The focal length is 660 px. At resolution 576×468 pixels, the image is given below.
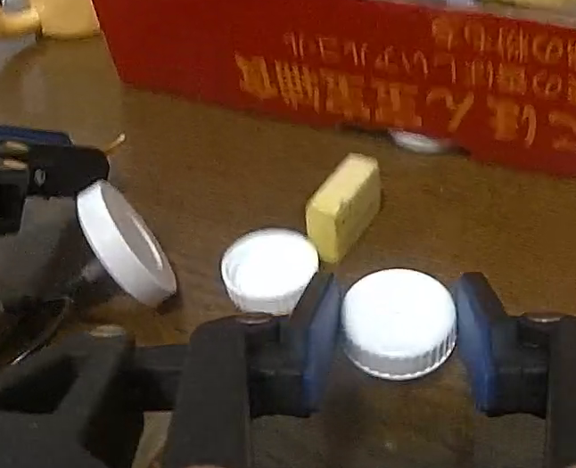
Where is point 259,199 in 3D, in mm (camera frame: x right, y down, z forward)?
(-11, -13, 252)

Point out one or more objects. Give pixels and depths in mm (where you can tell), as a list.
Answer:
- white cap (400, 323)
- red box (492, 101): 225 mm

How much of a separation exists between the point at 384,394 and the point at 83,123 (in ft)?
0.691

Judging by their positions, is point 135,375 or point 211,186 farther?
point 211,186

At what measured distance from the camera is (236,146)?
0.925ft

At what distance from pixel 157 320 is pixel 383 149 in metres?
0.117

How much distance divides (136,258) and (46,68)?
24.2cm

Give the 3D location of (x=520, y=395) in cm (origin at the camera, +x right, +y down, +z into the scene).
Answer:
(3.3, 2.4, 9.0)

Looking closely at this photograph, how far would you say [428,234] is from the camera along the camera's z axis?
224 millimetres

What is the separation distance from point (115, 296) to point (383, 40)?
0.130 metres

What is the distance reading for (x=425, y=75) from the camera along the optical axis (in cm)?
23.2

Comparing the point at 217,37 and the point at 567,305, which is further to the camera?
the point at 217,37

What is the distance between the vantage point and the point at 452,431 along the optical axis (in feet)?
0.543

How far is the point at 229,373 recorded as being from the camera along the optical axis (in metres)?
0.086

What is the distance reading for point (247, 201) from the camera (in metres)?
0.252

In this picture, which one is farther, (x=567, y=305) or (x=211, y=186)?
(x=211, y=186)

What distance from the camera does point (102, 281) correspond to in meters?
0.225

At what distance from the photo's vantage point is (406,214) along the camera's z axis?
23.4 cm
